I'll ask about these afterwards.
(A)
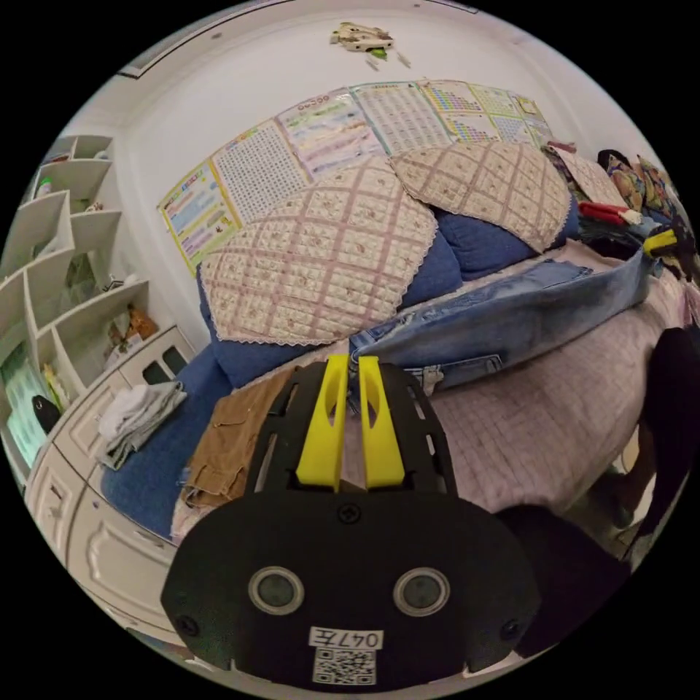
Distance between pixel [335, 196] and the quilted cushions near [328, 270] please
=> 0.426 m
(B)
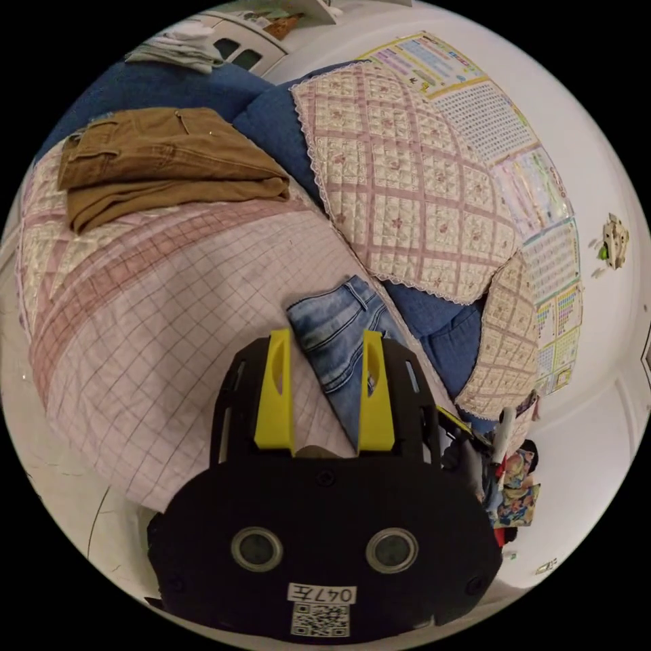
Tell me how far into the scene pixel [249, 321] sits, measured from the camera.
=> 0.284 m
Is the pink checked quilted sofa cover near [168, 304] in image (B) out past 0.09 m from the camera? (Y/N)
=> Y
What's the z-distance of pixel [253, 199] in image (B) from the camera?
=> 0.408 m
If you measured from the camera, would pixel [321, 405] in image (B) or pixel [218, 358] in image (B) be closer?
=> Pixel [218, 358] in image (B)
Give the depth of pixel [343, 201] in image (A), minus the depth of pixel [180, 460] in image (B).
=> 0.745 m
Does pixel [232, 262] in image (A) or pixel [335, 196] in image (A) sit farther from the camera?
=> Pixel [232, 262] in image (A)
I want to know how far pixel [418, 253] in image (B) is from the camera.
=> 0.687 m
